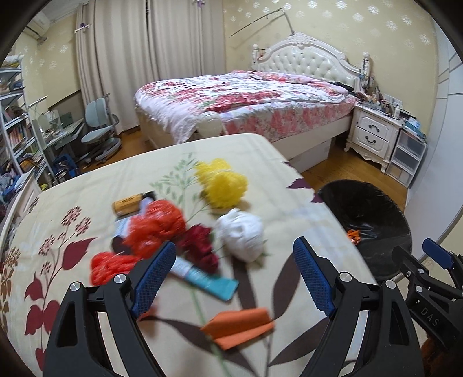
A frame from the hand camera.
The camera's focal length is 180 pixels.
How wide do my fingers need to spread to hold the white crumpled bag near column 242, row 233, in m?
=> 0.045 metres
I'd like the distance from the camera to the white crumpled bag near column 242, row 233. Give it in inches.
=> 6.6 inches
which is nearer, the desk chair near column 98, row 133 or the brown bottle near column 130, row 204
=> The brown bottle
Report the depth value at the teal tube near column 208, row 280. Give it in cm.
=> 15.9 centimetres
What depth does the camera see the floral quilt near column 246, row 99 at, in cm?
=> 73.9 centimetres
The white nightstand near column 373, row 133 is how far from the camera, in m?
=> 1.246 metres
